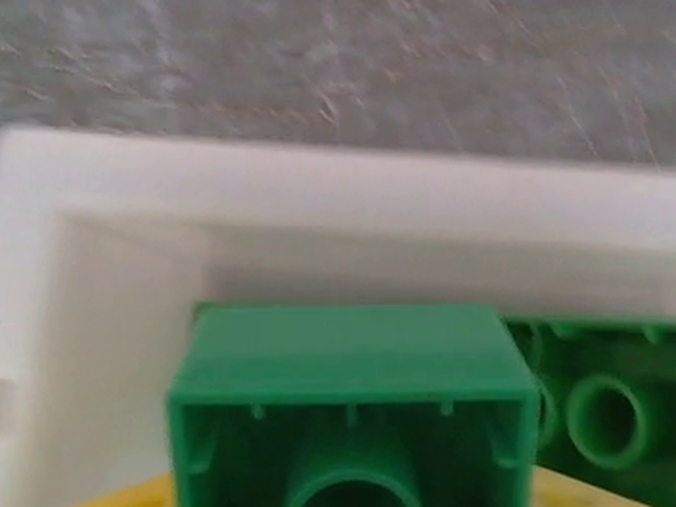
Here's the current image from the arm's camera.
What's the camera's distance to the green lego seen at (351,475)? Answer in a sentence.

The green lego seen at (351,475) sits 6.6 centimetres from the camera.

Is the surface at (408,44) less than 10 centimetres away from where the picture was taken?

no

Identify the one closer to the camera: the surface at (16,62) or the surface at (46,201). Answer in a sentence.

From the camera's viewpoint, the closer of the surface at (16,62) and the surface at (46,201) is the surface at (46,201).

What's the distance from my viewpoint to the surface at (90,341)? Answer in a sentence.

The z-distance from the camera to the surface at (90,341) is 10.1 centimetres.

